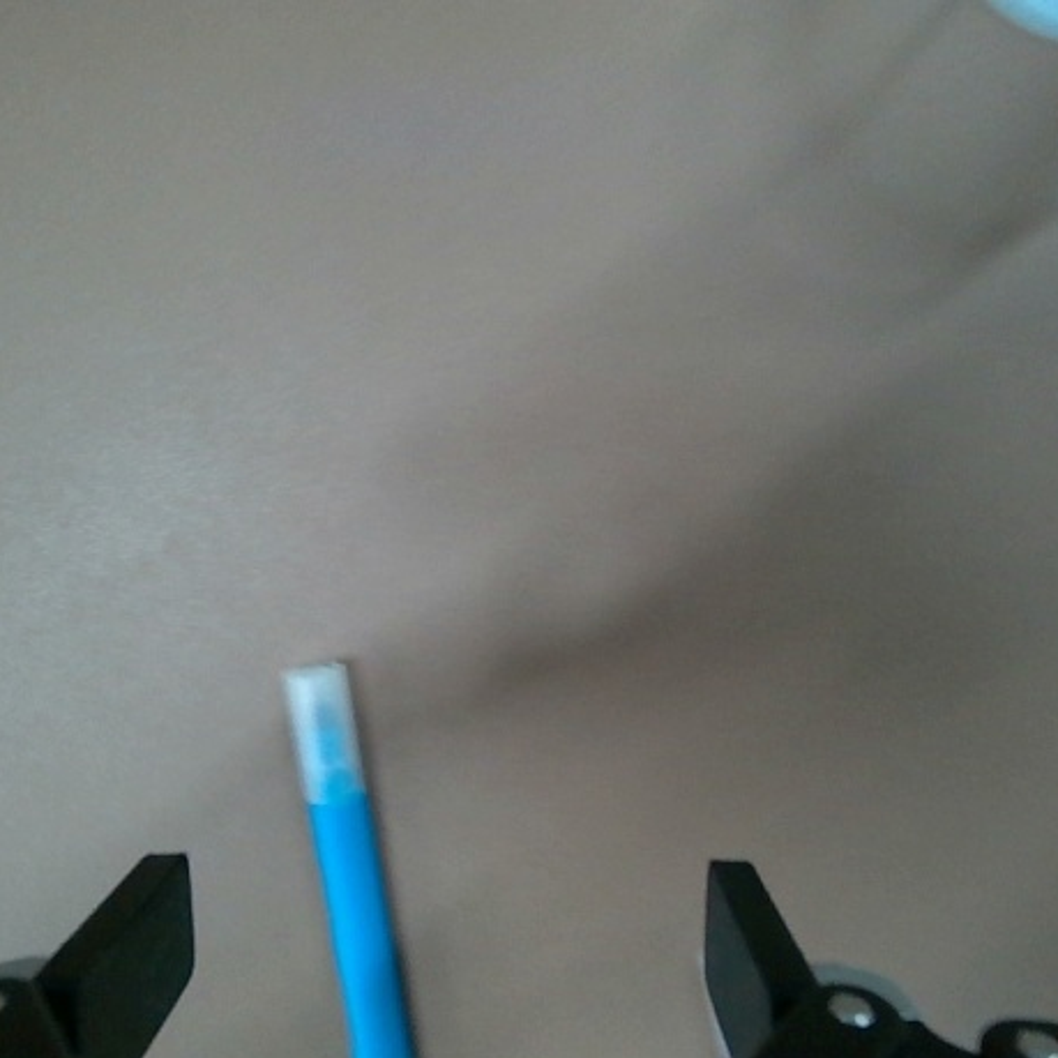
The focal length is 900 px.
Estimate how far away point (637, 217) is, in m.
0.226
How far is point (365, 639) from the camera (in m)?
0.242
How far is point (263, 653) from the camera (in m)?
0.243
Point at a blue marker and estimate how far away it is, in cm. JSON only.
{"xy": [319, 701], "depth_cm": 23.8}
